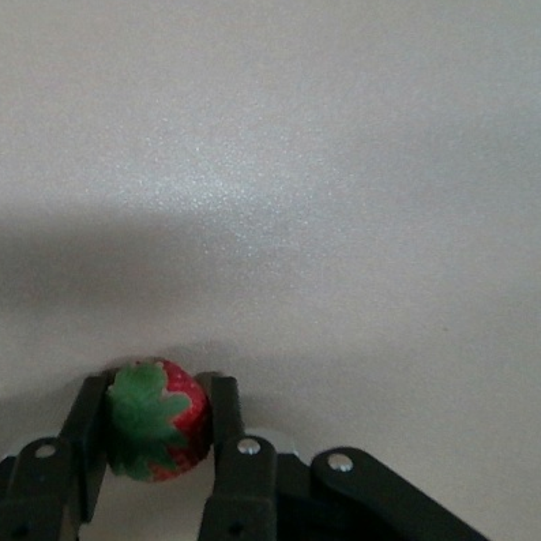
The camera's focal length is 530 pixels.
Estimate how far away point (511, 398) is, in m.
0.17
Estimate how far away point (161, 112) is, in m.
0.17
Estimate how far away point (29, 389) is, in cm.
15.9
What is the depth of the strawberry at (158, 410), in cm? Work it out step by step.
True span ≈ 3.1 cm
Endpoints: (158, 360), (158, 480)
Span in the image = 480 - 360 = 120 px
Depth = focal length · true span / span in the image = 530 · 3.1 / 120 = 13.7 cm
